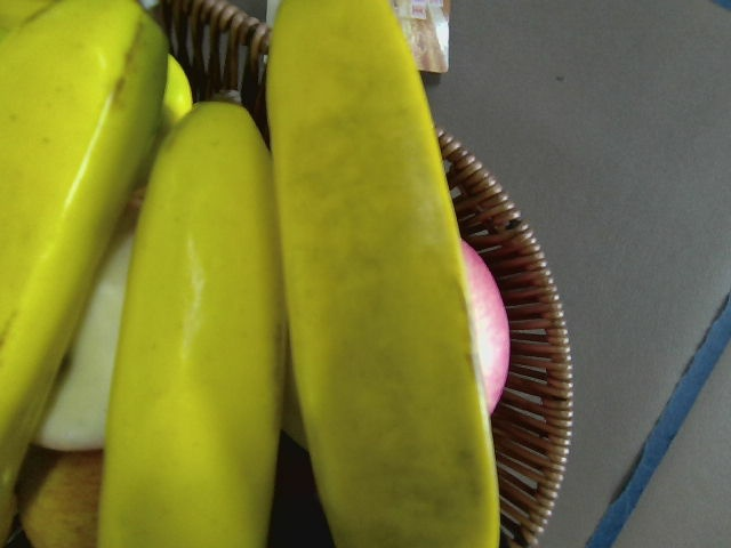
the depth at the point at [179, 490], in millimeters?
109mm, roughly.
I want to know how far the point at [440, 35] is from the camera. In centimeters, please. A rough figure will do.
Around 21cm.
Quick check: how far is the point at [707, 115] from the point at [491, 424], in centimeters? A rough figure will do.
Best guess: 15cm.
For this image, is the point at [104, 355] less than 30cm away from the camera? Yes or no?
Yes
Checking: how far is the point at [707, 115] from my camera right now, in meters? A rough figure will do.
Roughly 0.21m from the viewpoint.
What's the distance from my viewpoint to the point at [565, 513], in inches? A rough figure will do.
9in, roughly.
